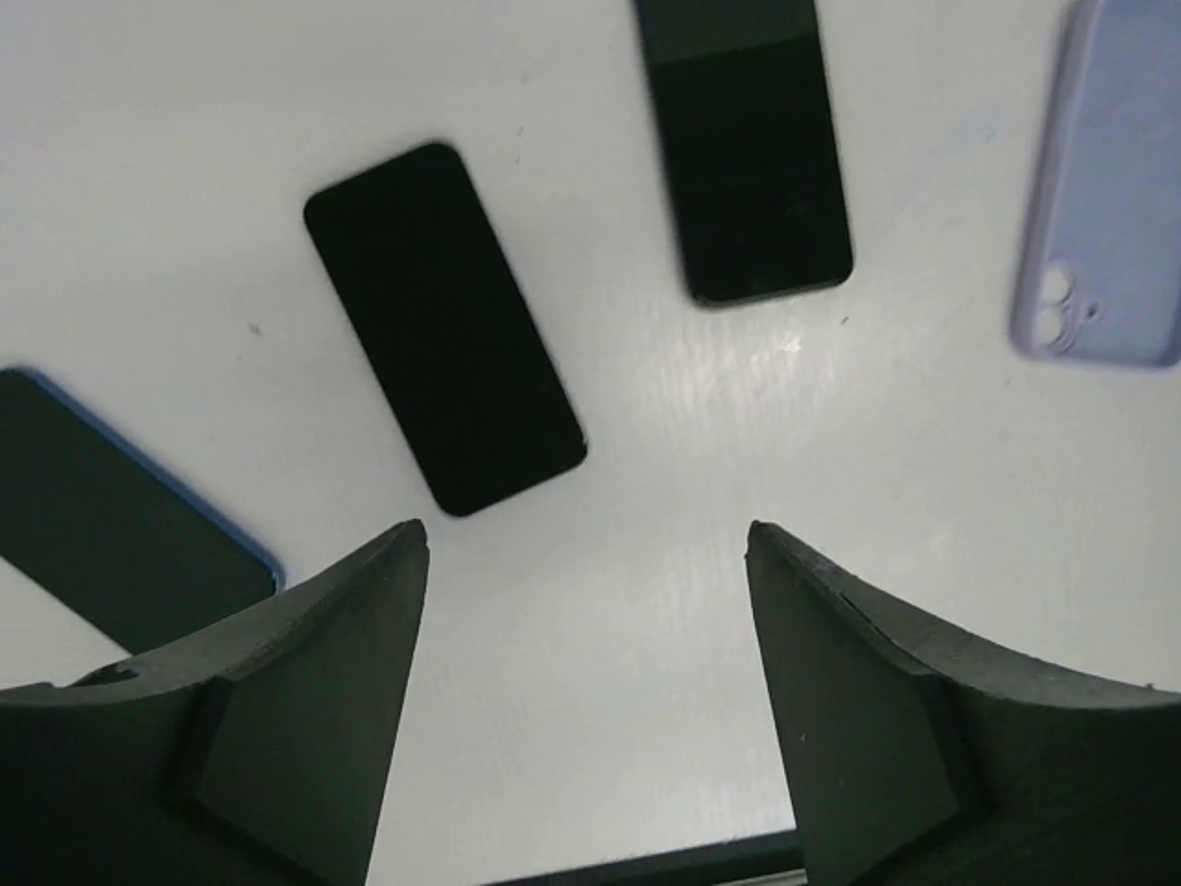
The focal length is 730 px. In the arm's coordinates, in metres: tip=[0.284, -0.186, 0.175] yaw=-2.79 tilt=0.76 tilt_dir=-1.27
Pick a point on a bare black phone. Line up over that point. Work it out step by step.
Bare black phone: pixel (443, 329)
Going straight down, the gripper lands at: (574, 448)
Error right in the image ≈ -0.053 m
Error up in the image ≈ 0.049 m
Image right, in the arm's axes = (cos(yaw), sin(yaw)) = (cos(-2.79), sin(-2.79)) = (-0.939, -0.344)
Image up, in the arm's axes = (-sin(yaw), cos(yaw)) = (0.344, -0.939)
Move = error right × image right + error up × image up = -0.053 × (-0.939, -0.344) + 0.049 × (0.344, -0.939) = (0.067, -0.028) m
New position = tip + move = (0.284, -0.186) + (0.067, -0.028) = (0.351, -0.214) m
Distance to move = √(0.067² + (-0.028)²) = 0.073 m
Lined up to begin with (within 0.02 m)? 0.073 ≥ 0.02, so no
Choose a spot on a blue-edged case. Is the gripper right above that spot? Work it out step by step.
Blue-edged case: pixel (111, 536)
Going straight down, the gripper lands at: (574, 448)
Error right in the image ≈ -0.195 m
Error up in the image ≈ -0.035 m
Image right, in the arm's axes = (cos(yaw), sin(yaw)) = (cos(-2.79), sin(-2.79)) = (-0.939, -0.344)
Image up, in the arm's axes = (-sin(yaw), cos(yaw)) = (0.344, -0.939)
Move = error right × image right + error up × image up = -0.195 × (-0.939, -0.344) + (-0.035) × (0.344, -0.939) = (0.171, 0.100) m
New position = tip + move = (0.284, -0.186) + (0.171, 0.100) = (0.455, -0.086) m
Distance to move = √(0.171² + 0.100²) = 0.198 m
Lined up (within 0.02 m)? 0.198 ≥ 0.02, so no
